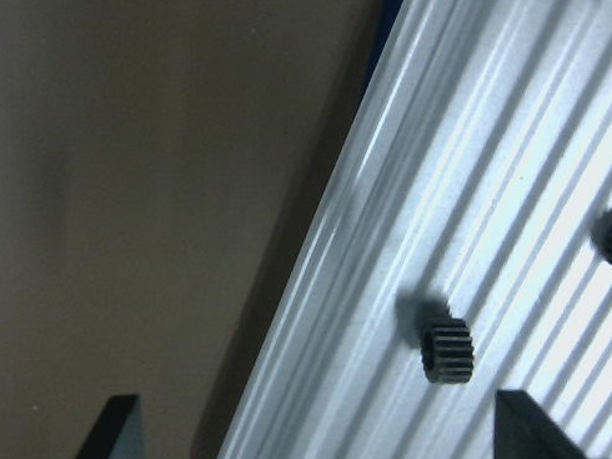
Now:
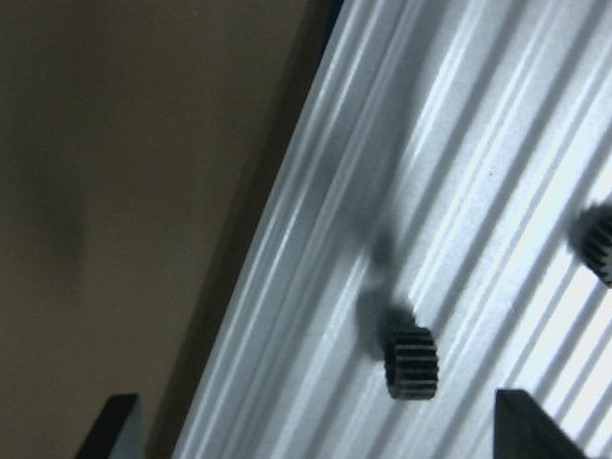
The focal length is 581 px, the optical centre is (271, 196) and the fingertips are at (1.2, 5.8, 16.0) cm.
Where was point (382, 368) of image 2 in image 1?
[419, 354]
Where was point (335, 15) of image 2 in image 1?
[383, 34]
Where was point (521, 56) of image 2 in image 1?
[551, 72]
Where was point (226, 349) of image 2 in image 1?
[278, 337]
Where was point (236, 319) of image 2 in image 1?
[288, 310]
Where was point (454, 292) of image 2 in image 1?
[485, 285]
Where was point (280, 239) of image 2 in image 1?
[328, 237]
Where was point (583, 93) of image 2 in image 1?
[608, 105]
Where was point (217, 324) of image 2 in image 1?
[270, 316]
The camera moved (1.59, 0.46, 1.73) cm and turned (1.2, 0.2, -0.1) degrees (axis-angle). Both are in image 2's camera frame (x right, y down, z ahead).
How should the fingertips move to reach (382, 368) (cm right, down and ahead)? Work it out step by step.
Match in image 1: (419, 354)
Lens distortion: small
With the camera's turn undone = (419, 354) rotated by (-1.2, -0.2, 0.1) degrees = (417, 367)
Shift in x = 417 - 382 = 35 px
Pixels from centre = 417 - 271 = 146 px
Depth = (focal length * move right - pixels from centre * move ahead) / shift = (581 * 1.59 - 146 * 1.73) / 35 = (923.79 - 252.58) / 35 = 671.21 / 35 = 19.2 cm
Right of the camera = (x - centre x) * depth / focal length = (382 - 271) * 19.2 / 581 = 3.7 cm
Down from the camera = (y - centre y) * depth / focal length = (368 - 196) * 19.2 / 581 = 5.7 cm
Offset = (right, down, depth) - fingertips = (3.7, 5.7, 19.2) - (1.2, 5.8, 16.0) = (2.5, -0.1, 3.2) cm
Between the fingers? no
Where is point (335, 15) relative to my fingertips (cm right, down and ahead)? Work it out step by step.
Match in image 1: (383, 34)
Lens distortion: small
With the camera's turn undone = (383, 34) rotated by (-1.2, -0.2, 0.1) degrees = (381, 47)
Shift in x = 381 - 335 = 46 px
Pixels from centre = 381 - 271 = 110 px
Depth = (focal length * move right - pixels from centre * move ahead) / shift = (581 * 1.59 - 110 * 1.73) / 46 = (923.79 - 190.3) / 46 = 733.49 / 46 = 15.9 cm
Right of the camera = (x - centre x) * depth / focal length = (335 - 271) * 15.9 / 581 = 1.8 cm
Down from the camera = (y - centre y) * depth / focal length = (15 - 196) * 15.9 / 581 = -5.0 cm
Offset = (right, down, depth) - fingertips = (1.8, -5.0, 15.9) - (1.2, 5.8, 16.0) = (0.6, -10.8, -0.1) cm
Between the fingers? no
